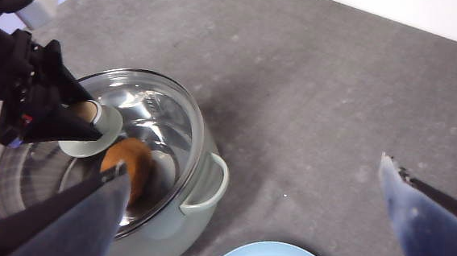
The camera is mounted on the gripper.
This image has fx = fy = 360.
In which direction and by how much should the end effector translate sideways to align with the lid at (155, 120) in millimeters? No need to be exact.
left by 147

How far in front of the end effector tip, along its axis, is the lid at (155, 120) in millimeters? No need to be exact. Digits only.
364

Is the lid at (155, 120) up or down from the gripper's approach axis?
down

